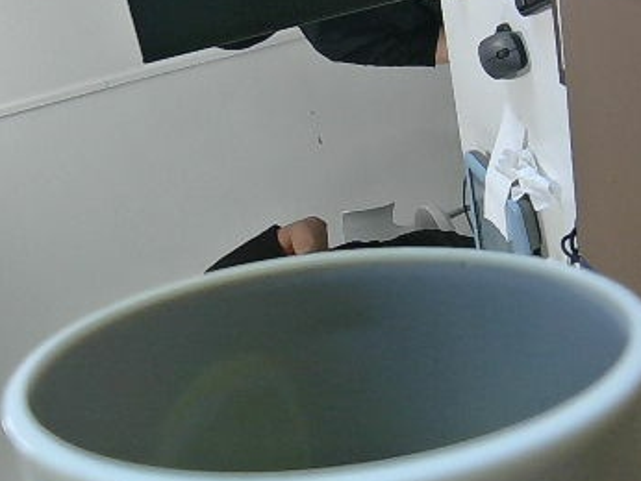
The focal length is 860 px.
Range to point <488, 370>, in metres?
0.148

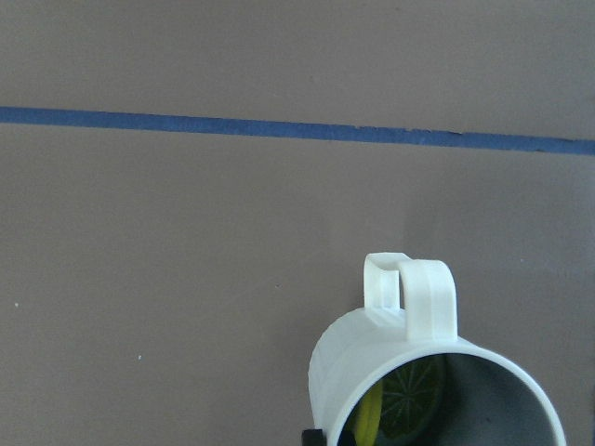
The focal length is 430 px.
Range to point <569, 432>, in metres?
0.273

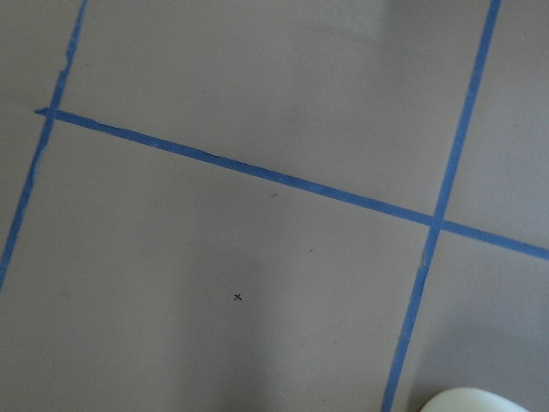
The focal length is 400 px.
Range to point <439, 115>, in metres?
0.396

